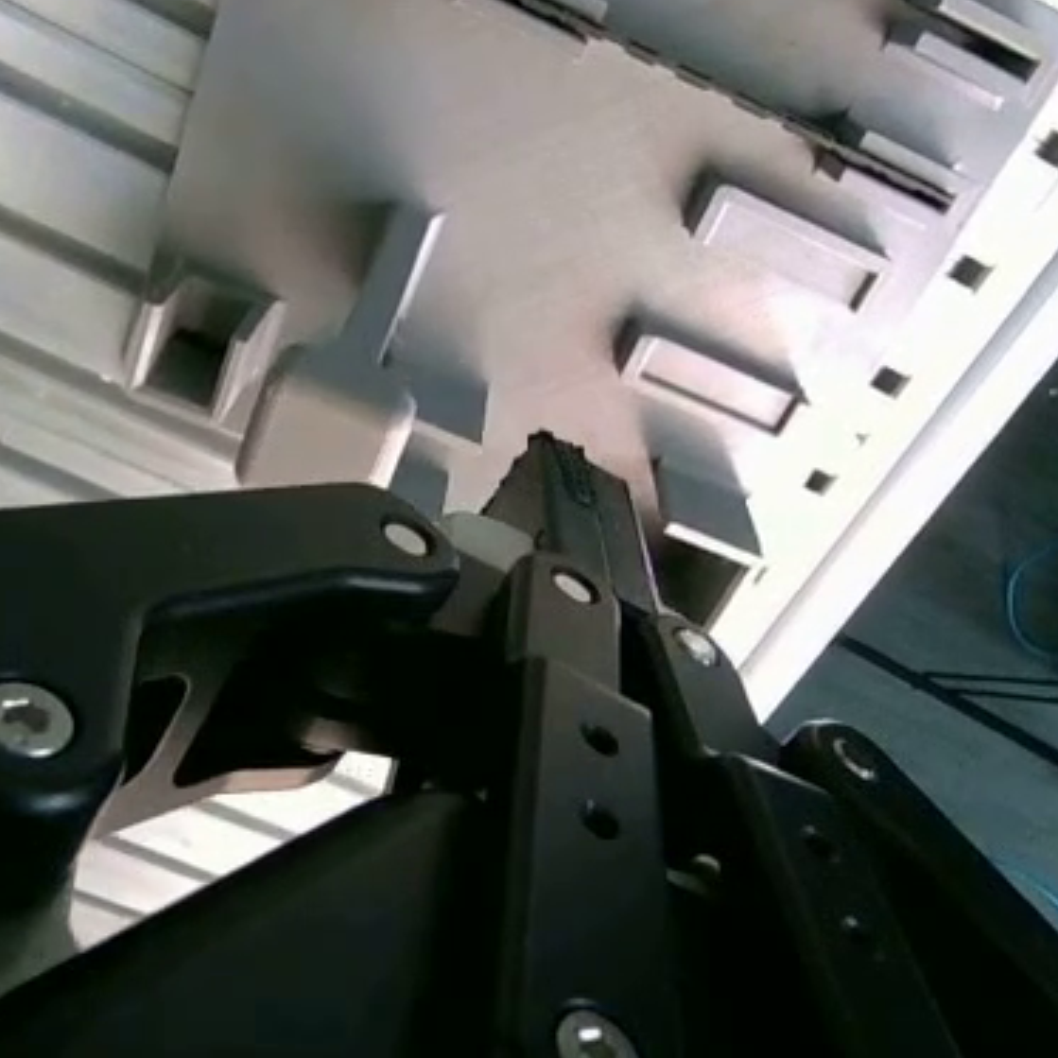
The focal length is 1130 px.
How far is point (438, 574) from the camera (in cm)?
11.5
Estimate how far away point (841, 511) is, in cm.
37.9
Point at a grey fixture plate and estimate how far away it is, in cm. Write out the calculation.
Location: (358, 92)
Edge pixels: (168, 221), (962, 221)
Size in pixels = 962 - 168 = 794 px
Real size ≈ 23.1 cm
Depth = focal length * real size / size in pixels = 1130 * 23.1 / 794 = 32.9 cm
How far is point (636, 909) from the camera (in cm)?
7.9
